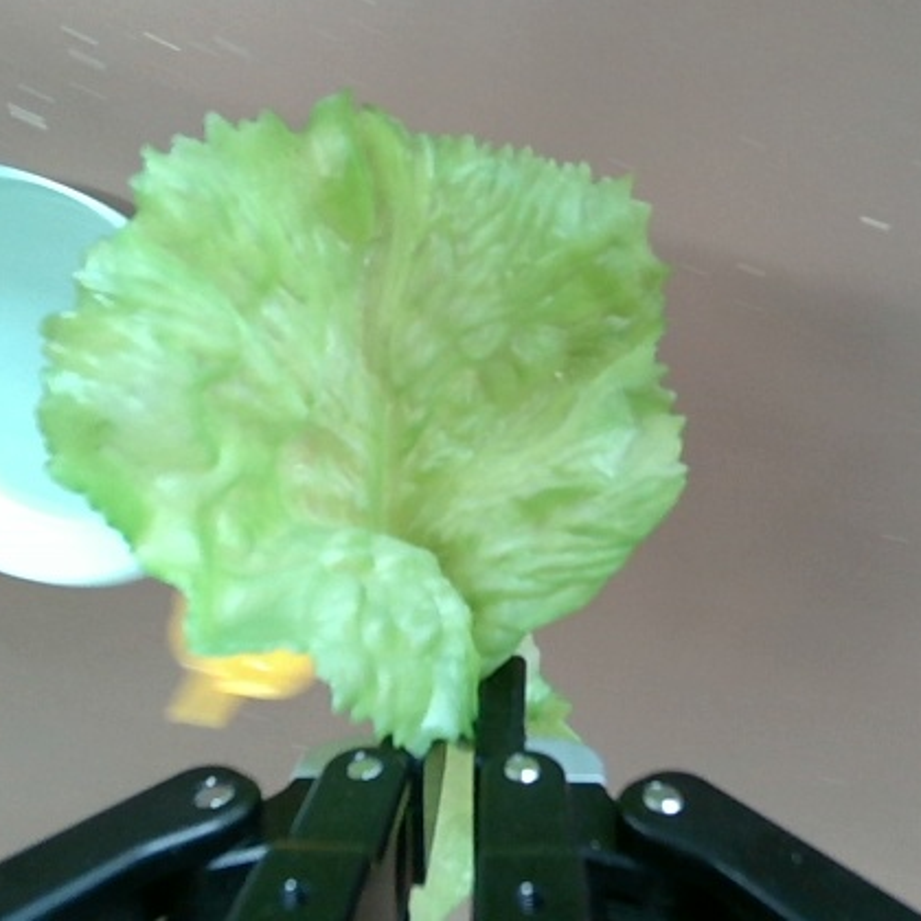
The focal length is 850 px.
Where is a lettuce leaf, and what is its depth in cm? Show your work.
Pixel: (356, 395)
Edge pixels: (84, 266), (652, 526)
Span in pixels = sqrt((652 - 84)**2 + (526 - 266)**2) = 625 px
Actual span ~ 10.7 cm
Distance from the camera = focal length * actual span / span in pixels = 850 * 10.7 / 625 = 14.6 cm
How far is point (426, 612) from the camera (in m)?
0.133
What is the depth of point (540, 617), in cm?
14.3
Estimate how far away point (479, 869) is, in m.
0.091
